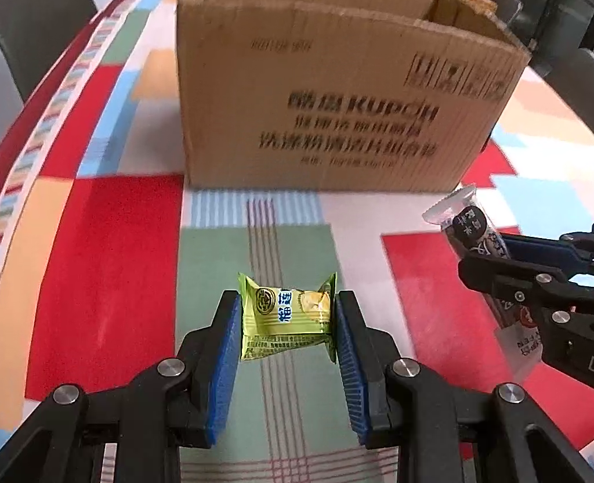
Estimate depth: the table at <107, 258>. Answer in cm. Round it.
Looks like 23 cm.
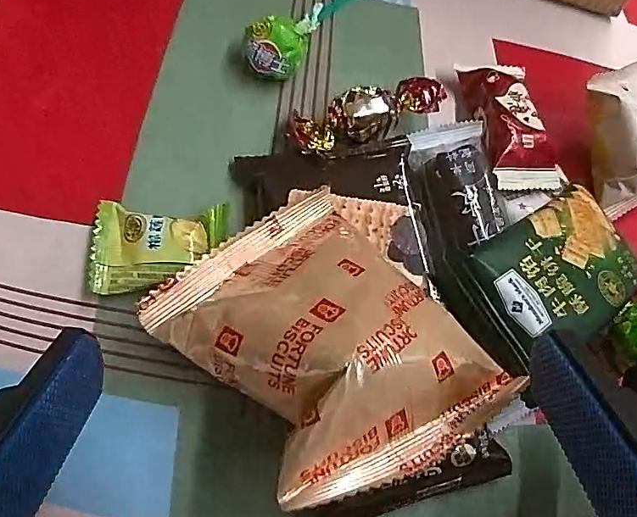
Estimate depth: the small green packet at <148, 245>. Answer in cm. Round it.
Looks like 16 cm.
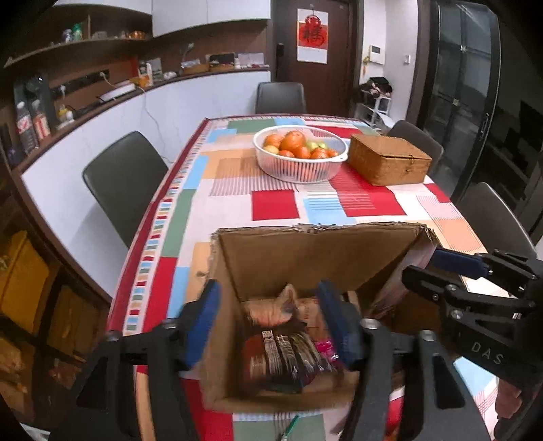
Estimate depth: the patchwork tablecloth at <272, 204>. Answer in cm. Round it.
Looks like 45 cm.
